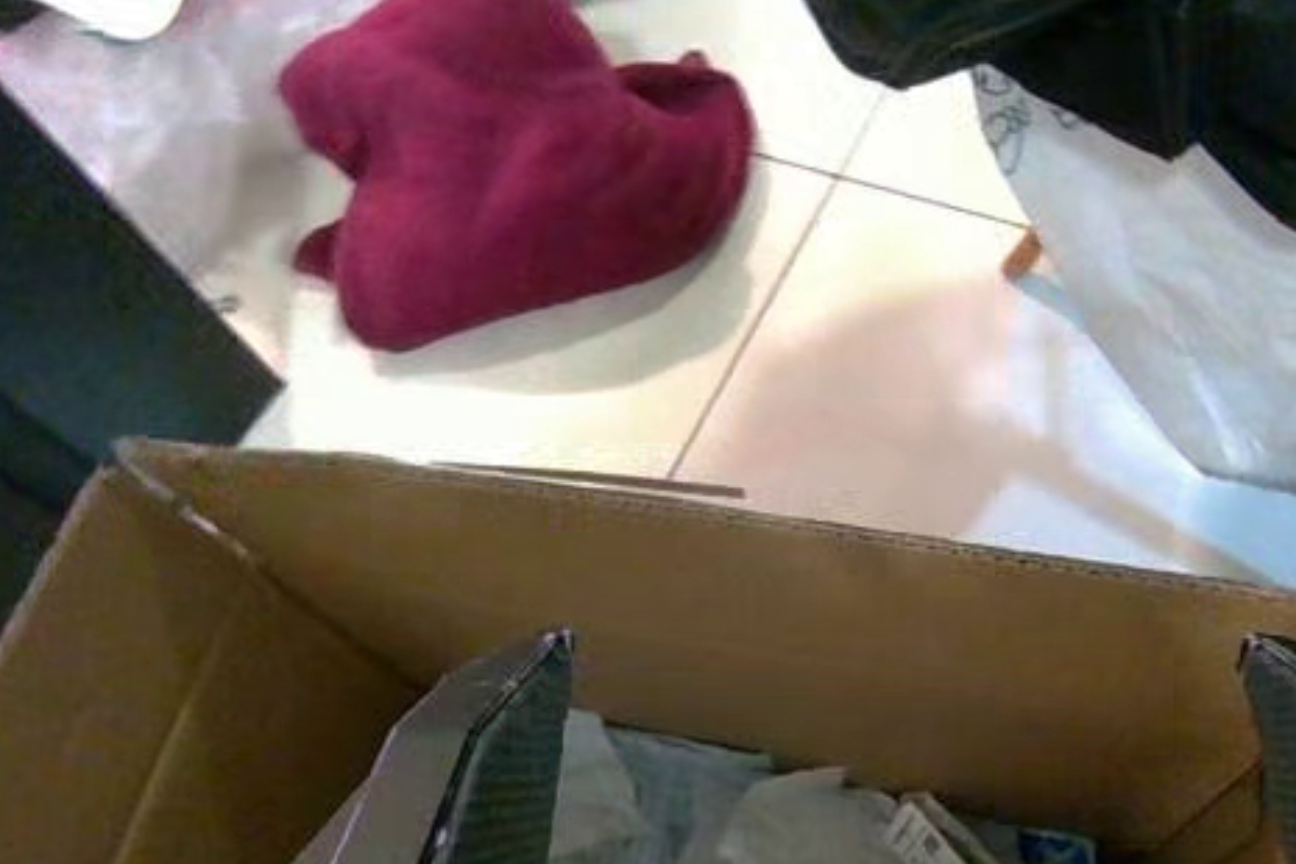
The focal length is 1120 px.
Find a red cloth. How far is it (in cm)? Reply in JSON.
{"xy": [511, 143], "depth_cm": 85.9}
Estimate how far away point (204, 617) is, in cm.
45.6
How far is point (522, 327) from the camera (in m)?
0.96
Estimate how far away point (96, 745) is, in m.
0.41
